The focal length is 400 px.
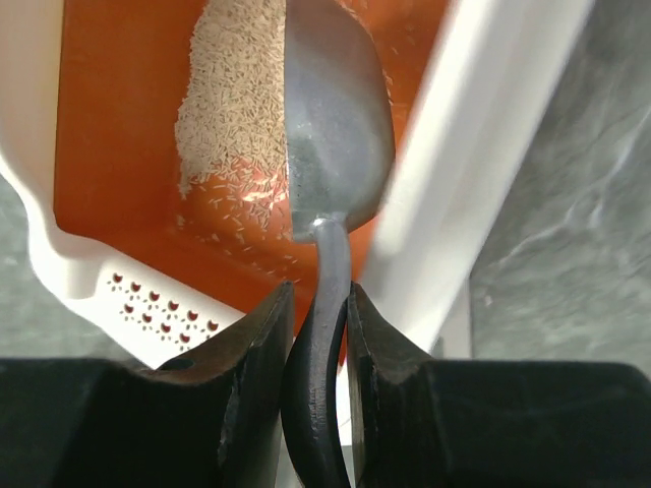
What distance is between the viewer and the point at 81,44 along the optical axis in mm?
246

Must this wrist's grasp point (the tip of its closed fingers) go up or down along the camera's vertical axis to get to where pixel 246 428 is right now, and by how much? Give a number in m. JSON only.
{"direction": "down", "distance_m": 0.017}

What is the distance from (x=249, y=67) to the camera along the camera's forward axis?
311 mm

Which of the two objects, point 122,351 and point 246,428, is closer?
point 246,428

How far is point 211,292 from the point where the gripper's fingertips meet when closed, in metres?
0.173

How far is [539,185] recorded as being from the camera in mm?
273

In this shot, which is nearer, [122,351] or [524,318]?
[524,318]

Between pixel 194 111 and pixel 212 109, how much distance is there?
0.016 m

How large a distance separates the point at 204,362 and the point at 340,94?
97mm

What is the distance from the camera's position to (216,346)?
8.7 centimetres

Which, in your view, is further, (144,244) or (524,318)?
(144,244)

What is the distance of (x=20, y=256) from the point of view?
47.4 cm

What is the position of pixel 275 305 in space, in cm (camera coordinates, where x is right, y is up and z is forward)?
(-1.7, -1.9, 11.8)

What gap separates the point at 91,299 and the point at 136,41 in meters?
0.185

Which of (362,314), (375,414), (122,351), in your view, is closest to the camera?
(375,414)

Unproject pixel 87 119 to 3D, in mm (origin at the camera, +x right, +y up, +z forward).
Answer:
(-164, 82, 265)

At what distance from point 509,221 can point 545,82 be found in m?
0.134

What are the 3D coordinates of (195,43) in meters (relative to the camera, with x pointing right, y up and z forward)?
(-0.110, 0.160, 0.318)

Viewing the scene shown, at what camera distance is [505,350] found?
0.999ft

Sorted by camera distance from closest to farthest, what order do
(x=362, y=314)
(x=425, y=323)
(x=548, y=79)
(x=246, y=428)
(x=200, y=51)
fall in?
1. (x=246, y=428)
2. (x=362, y=314)
3. (x=548, y=79)
4. (x=425, y=323)
5. (x=200, y=51)

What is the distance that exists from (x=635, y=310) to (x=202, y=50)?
37.5 centimetres

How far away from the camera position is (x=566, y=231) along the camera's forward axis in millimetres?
274

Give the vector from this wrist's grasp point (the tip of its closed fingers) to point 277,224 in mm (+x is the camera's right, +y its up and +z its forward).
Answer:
(-42, 33, 187)

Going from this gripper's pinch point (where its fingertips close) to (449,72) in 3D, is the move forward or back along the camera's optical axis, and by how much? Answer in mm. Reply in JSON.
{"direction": "back", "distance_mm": 23}

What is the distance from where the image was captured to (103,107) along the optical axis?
0.272 m

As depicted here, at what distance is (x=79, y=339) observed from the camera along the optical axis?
469 millimetres

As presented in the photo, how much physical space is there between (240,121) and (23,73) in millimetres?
142
